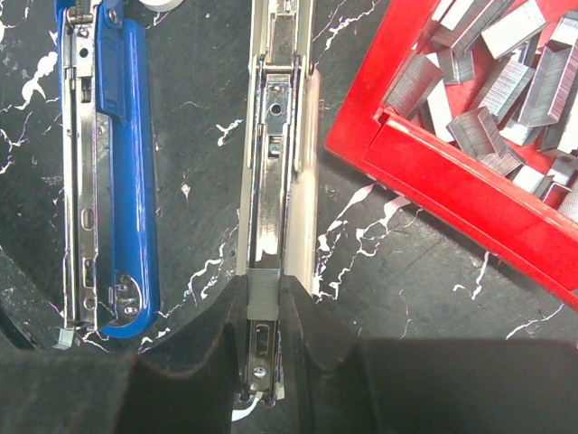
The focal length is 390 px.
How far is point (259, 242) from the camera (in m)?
0.16
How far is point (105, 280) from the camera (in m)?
0.17
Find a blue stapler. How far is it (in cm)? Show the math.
Location: (109, 257)
Endpoints: (65, 174), (153, 173)
Size in pixels = sqrt((153 - 65)**2 + (174 - 173)**2) = 88 px
Real size ~ 3.9 cm
Depth = focal length * real size / size in pixels = 390 * 3.9 / 88 = 17.3 cm
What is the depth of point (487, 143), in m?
0.15
